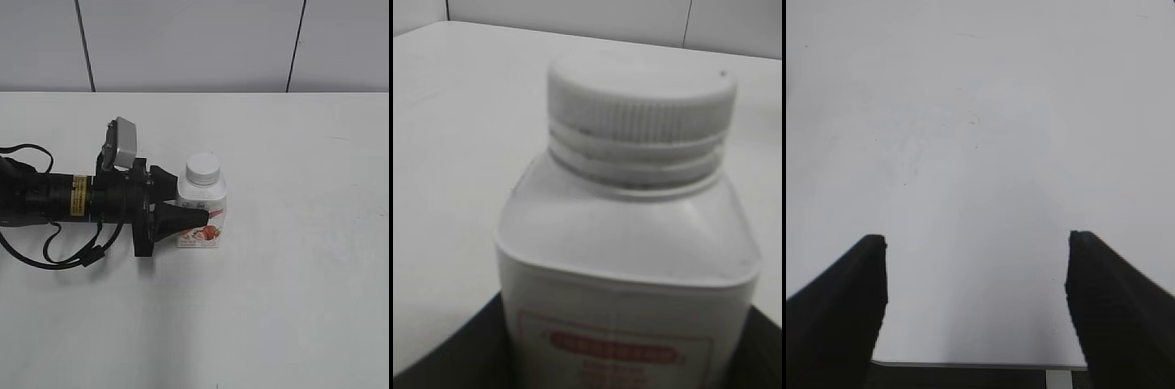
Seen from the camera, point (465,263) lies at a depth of 231 mm.
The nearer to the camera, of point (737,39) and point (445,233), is point (445,233).
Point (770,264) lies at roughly 239 mm from the camera.
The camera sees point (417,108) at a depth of 388 mm.
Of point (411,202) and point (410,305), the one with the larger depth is point (411,202).
